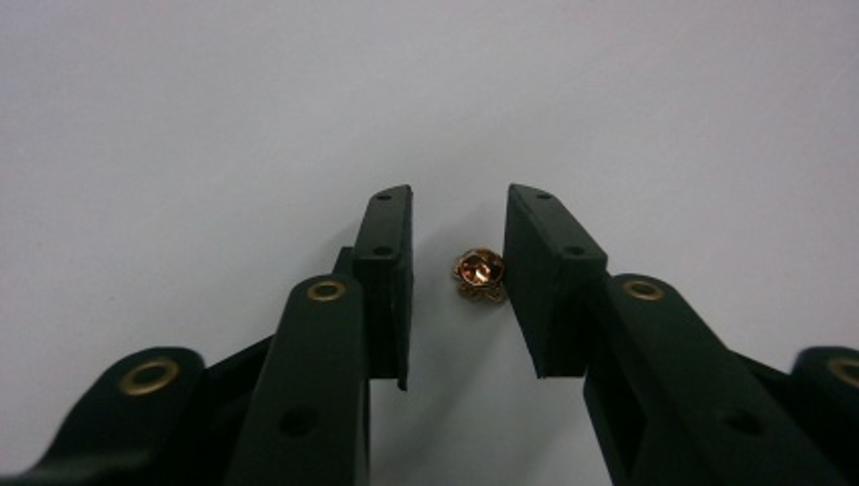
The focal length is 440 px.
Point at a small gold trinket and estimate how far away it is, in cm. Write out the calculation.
Pixel: (479, 268)
Edges: (479, 250), (479, 298)
Size in the image = 298 - 250 = 48 px
Physical size ~ 1.2 cm
Depth = focal length * physical size / size in the image = 440 * 1.2 / 48 = 11.0 cm
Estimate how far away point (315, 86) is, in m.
0.138
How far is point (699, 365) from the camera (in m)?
0.056
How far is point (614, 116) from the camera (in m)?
0.134
